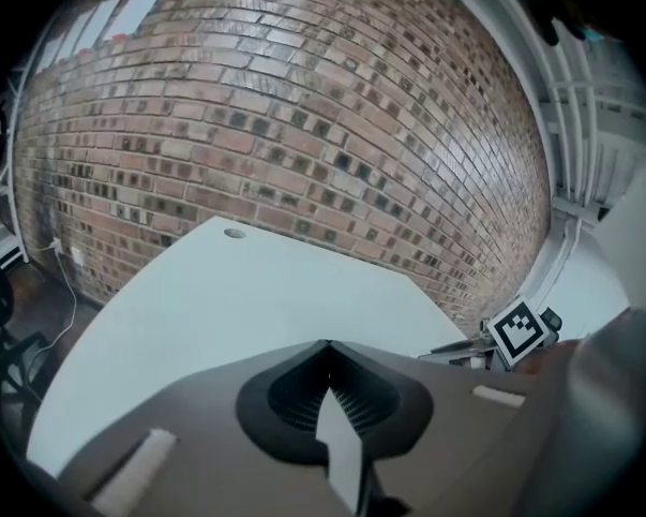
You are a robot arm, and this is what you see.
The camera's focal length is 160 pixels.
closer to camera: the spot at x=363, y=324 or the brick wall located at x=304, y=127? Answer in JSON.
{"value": "spot at x=363, y=324"}
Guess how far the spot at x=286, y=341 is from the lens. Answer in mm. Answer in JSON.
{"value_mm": 194}
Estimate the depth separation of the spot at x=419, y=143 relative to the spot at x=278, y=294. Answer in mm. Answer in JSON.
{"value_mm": 187}
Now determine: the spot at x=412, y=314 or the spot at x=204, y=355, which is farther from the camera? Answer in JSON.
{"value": "spot at x=412, y=314"}
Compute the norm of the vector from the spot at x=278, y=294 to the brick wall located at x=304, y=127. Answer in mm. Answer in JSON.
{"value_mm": 454}
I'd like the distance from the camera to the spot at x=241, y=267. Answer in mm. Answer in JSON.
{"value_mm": 288}
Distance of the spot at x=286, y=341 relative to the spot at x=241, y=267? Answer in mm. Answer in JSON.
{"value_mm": 169}
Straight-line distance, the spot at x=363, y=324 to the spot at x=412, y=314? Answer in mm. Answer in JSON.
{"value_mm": 206}
